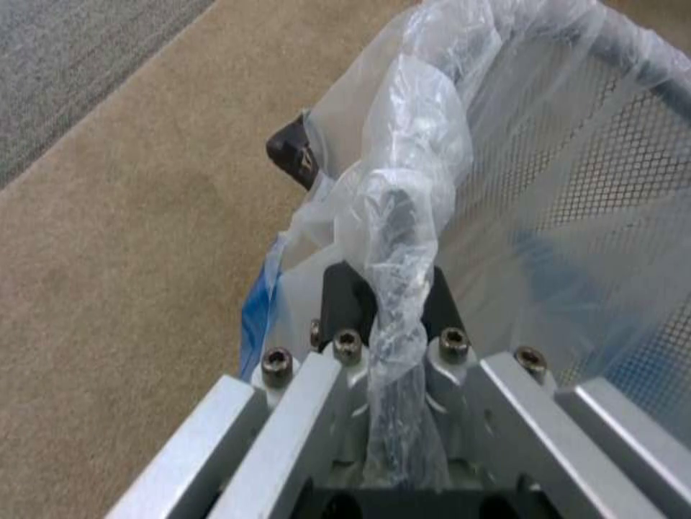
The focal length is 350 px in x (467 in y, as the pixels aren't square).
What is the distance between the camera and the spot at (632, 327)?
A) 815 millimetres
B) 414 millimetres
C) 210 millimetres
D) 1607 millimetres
C
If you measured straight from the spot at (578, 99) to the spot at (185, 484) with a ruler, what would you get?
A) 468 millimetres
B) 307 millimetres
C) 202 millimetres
C
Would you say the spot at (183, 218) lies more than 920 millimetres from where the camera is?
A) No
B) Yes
A
